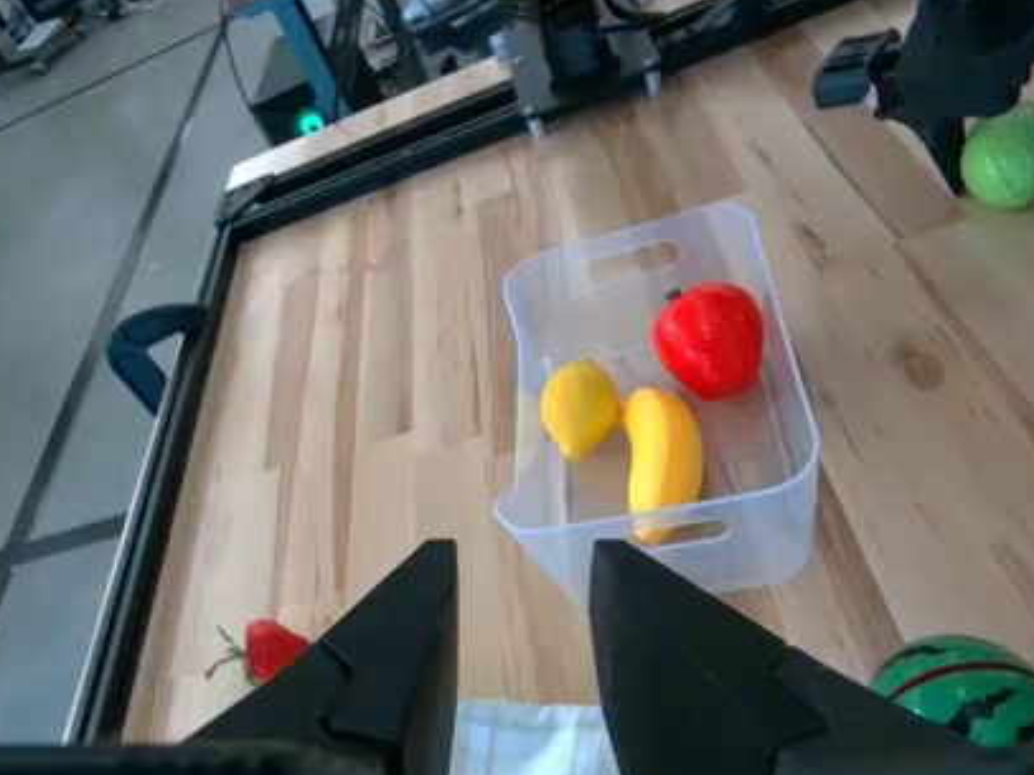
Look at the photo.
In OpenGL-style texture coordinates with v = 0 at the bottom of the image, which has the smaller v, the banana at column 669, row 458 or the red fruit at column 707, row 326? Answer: the banana
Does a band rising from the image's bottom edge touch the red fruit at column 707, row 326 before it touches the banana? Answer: no
